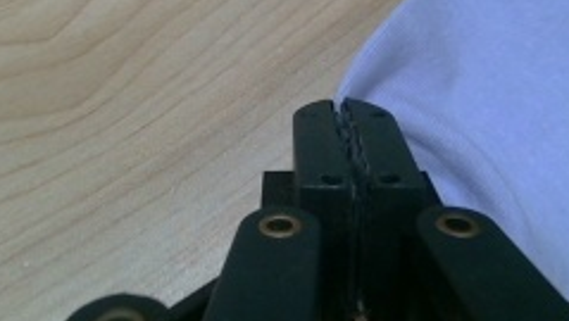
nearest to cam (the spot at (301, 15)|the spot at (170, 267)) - the spot at (170, 267)
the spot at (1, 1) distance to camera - 149 millimetres
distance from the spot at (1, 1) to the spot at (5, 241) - 74 millimetres
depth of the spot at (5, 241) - 121 millimetres
